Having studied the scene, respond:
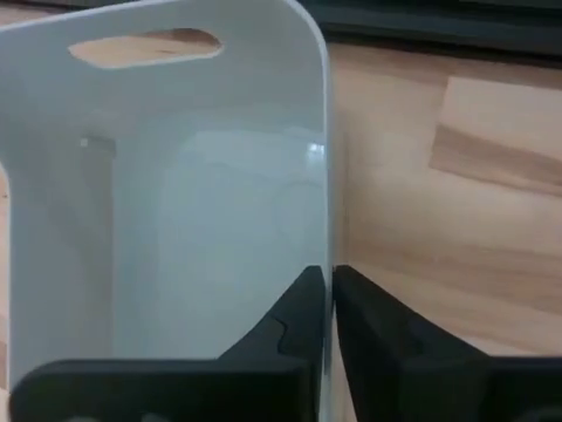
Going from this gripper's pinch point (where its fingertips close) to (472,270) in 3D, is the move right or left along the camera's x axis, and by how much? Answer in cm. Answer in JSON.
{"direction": "right", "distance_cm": 6.8}

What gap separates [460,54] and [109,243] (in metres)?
0.19

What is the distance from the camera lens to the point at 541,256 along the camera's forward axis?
0.494 feet

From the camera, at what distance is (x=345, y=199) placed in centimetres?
17.4

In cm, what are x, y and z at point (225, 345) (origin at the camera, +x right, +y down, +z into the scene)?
(-2.7, 6.6, 18.6)

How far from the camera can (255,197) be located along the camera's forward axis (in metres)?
0.18

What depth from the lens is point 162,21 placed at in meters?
0.14

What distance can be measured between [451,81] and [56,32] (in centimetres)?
15.4

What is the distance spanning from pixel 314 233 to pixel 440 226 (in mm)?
55

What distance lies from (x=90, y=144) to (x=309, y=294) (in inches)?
5.98

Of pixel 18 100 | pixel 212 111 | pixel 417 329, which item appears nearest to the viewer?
pixel 417 329

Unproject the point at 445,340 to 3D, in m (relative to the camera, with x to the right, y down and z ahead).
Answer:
(0.028, 0.022, 0.063)

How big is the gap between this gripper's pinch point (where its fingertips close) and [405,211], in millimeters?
73

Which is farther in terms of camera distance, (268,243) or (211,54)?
(268,243)

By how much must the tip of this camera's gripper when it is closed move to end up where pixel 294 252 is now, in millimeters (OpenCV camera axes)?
(-7, 0, 68)

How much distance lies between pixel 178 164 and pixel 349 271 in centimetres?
12.0

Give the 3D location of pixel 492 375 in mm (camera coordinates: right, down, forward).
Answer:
(20, 15, 35)

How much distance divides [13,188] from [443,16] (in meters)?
0.19

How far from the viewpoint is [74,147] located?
18.0 centimetres

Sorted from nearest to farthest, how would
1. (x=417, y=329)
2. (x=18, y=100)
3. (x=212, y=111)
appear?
(x=417, y=329) → (x=18, y=100) → (x=212, y=111)

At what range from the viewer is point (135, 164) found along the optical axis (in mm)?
196

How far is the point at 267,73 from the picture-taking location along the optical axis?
158mm

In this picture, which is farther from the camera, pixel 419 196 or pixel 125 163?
pixel 125 163

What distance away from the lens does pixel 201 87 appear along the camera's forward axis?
17.2 cm

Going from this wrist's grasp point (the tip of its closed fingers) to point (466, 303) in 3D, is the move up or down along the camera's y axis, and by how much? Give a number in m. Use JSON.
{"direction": "down", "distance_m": 0.020}

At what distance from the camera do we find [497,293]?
0.510 ft
